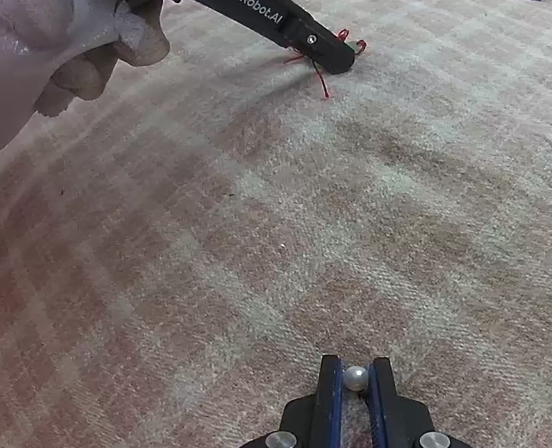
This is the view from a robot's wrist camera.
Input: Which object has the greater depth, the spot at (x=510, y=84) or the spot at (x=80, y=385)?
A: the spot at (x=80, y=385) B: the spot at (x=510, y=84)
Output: B
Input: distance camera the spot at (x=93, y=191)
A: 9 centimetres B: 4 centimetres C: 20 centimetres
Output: C
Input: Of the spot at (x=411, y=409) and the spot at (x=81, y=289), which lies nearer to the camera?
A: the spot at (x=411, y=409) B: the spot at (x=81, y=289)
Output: A
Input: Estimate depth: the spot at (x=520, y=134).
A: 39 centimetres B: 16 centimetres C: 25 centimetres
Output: B
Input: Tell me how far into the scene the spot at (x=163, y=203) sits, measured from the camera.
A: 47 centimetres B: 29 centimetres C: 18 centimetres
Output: C
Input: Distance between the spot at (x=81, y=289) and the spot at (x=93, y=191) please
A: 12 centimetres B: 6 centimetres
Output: B
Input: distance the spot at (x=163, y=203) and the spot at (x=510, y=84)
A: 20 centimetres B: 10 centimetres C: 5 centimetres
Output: A
